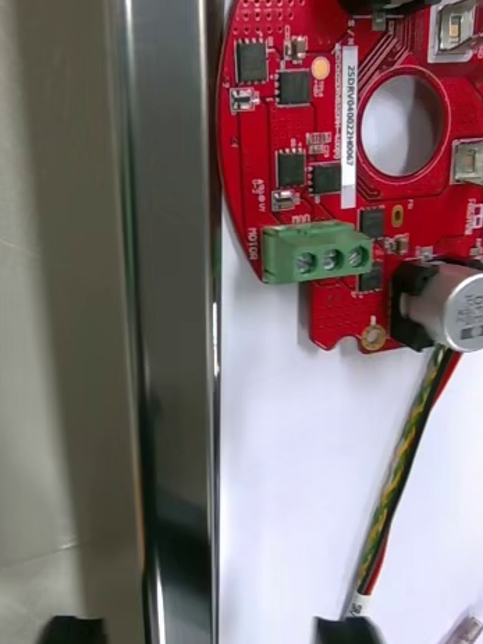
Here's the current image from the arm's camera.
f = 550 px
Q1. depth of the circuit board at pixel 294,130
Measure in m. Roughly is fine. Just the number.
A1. 0.10

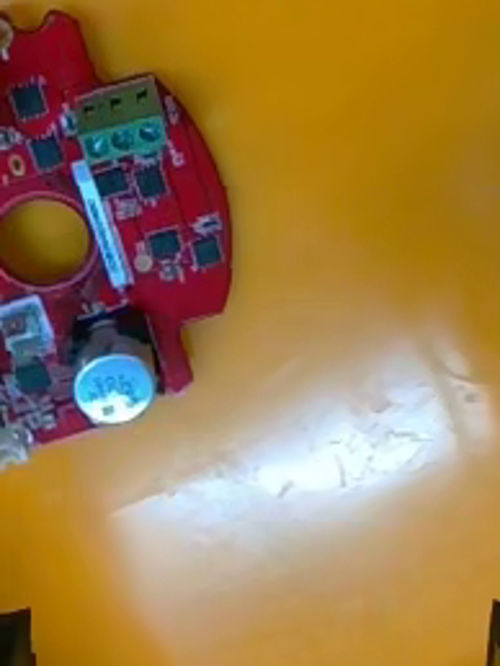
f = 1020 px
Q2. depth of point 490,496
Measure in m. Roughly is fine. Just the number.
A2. 0.25

